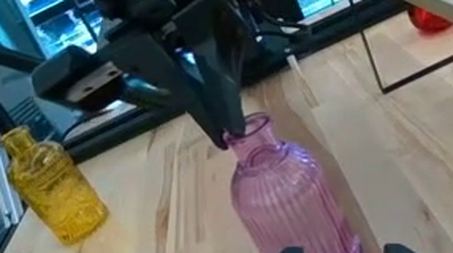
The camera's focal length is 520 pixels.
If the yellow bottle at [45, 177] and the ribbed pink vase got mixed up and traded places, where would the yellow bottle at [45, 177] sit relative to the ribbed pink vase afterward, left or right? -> right
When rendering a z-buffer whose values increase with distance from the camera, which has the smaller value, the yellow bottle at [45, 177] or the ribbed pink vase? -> the ribbed pink vase
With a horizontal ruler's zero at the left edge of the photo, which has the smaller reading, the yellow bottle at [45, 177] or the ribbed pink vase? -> the yellow bottle
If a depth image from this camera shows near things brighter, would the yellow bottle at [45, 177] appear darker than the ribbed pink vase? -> yes
